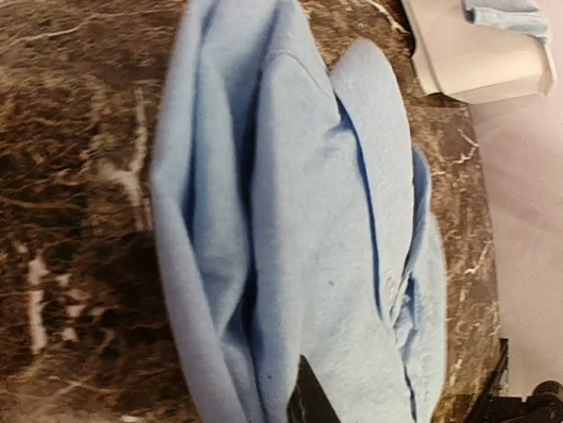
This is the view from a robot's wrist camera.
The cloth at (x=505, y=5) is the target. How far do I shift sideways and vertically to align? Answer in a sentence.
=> You'd go 25.1 cm to the right and 13.3 cm up.
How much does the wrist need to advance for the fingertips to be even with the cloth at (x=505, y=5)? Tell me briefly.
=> Roughly 27.8 cm.
